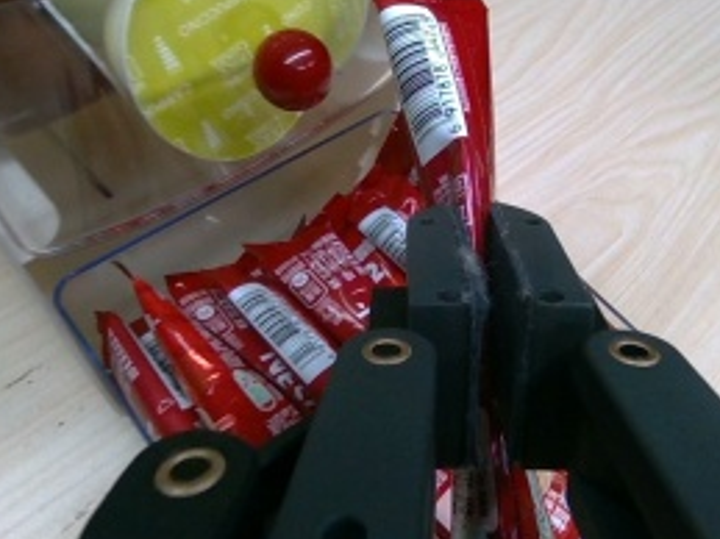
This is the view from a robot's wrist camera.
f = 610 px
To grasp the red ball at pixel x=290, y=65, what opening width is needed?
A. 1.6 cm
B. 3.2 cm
A
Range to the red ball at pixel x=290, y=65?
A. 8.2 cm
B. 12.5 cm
B
